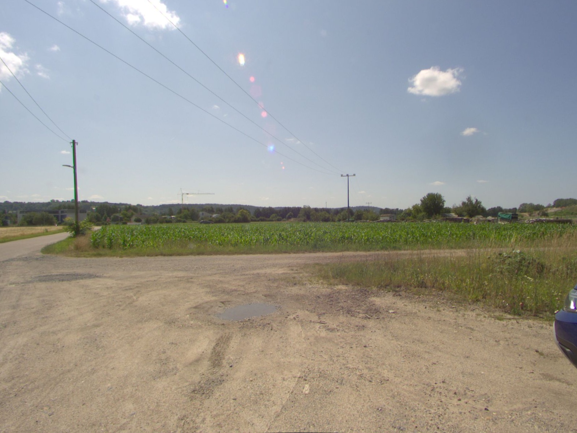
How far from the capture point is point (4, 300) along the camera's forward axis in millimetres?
6776

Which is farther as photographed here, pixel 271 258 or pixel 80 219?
pixel 80 219

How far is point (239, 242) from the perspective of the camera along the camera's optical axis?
2040 cm

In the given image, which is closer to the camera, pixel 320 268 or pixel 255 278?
pixel 255 278

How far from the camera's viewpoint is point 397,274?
8.52 meters

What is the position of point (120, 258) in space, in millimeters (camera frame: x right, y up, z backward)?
(-6689, -1607, -14392)

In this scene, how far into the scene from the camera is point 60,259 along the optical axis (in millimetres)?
14110

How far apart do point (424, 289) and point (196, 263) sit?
312 inches

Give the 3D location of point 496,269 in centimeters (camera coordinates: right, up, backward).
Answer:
(475, -116, -789)

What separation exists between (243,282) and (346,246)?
824 centimetres

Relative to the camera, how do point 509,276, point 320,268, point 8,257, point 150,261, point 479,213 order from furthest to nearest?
point 479,213, point 8,257, point 150,261, point 320,268, point 509,276

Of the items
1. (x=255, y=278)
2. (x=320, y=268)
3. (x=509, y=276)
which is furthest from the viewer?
(x=320, y=268)

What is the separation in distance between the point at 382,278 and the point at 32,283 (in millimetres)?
8339

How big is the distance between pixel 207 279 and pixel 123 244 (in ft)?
38.8

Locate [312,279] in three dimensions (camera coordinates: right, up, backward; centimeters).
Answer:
(62, -156, -905)

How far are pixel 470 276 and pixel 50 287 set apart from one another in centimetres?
940

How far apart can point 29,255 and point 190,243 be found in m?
6.83

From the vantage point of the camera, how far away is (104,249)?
19.2 m

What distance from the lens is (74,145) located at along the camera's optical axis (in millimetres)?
31597

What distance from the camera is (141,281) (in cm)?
914

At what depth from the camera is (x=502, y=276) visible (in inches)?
264

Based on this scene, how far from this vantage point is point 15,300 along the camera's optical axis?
677 centimetres

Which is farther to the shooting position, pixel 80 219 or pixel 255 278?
pixel 80 219
